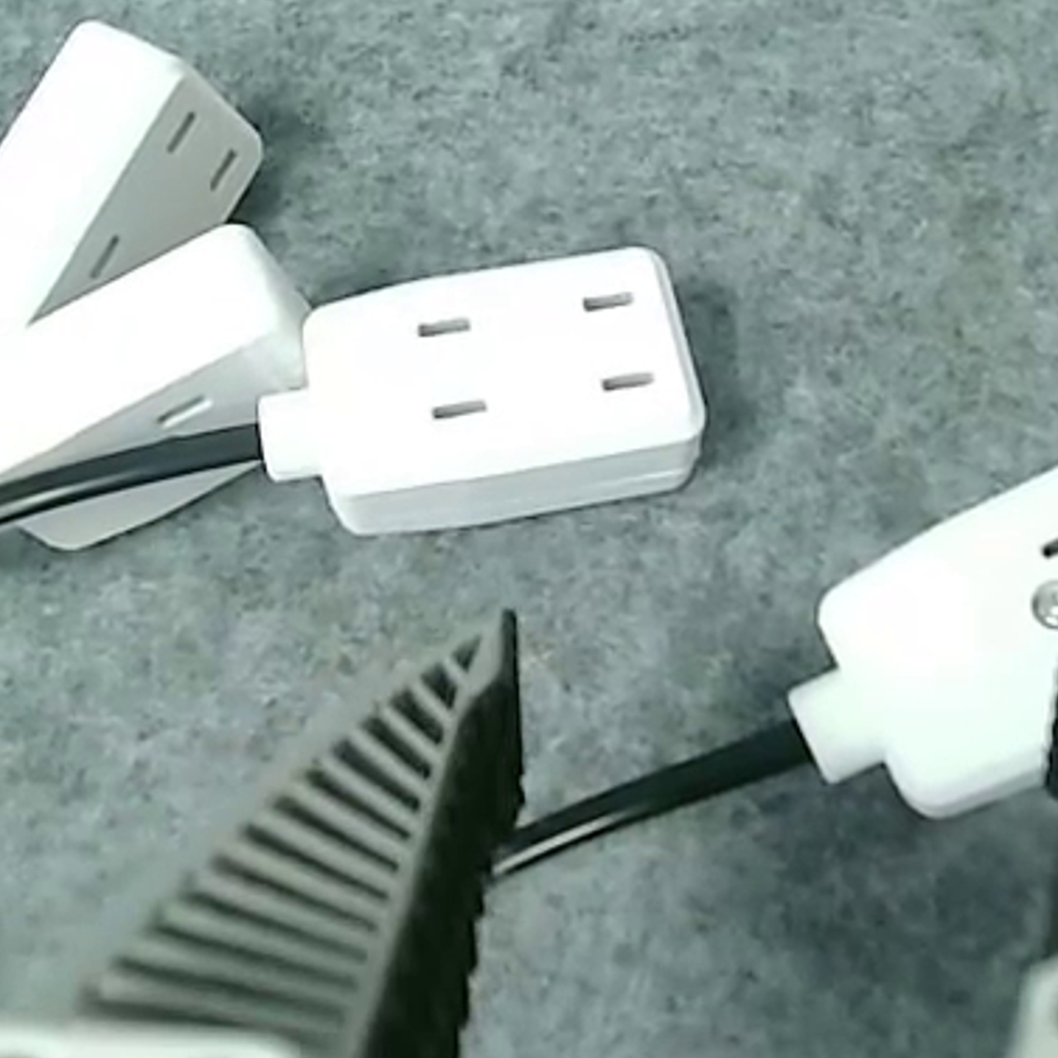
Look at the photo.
1. In a left-right flipped copy of this picture, which side would the white connector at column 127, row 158 be on relative to the white plug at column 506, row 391, left or right?
right
2. If this photo were flipped top-to-bottom, on which side would the white connector appear, left or right?
left
3. A scan reads the image's pixels row by row starting from the bottom. Which does it reach first, the white connector or the white plug?
the white plug
4. Trimming the picture strip by strip from its bottom, does the white connector survive longer than the white plug?
yes
